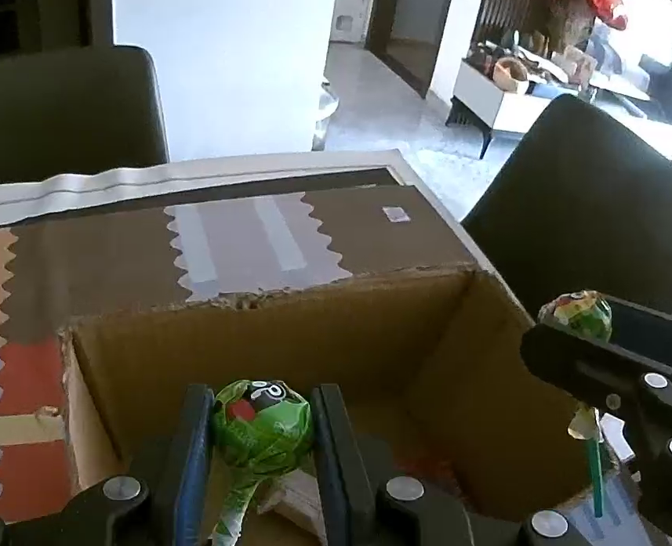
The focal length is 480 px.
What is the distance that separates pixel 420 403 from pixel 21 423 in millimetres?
300

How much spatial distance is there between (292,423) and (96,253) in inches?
15.47

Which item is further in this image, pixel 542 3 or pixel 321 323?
pixel 542 3

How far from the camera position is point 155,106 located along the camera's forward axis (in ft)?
1.992

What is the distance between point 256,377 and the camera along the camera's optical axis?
266 mm

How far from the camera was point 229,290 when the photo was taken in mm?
425

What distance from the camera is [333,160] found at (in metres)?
0.619

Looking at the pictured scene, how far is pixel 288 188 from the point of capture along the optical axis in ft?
1.826

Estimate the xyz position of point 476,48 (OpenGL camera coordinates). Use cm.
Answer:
(75.5, 114.1, -222.3)

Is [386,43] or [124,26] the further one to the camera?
[386,43]

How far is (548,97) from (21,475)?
249.6 centimetres

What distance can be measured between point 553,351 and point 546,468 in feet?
0.487

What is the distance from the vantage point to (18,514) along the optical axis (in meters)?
0.239

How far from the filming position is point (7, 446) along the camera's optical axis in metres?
0.270

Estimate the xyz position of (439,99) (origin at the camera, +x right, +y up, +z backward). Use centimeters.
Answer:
(61.4, 98.5, -259.8)

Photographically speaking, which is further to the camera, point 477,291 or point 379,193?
point 379,193

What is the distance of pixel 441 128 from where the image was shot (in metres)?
2.523
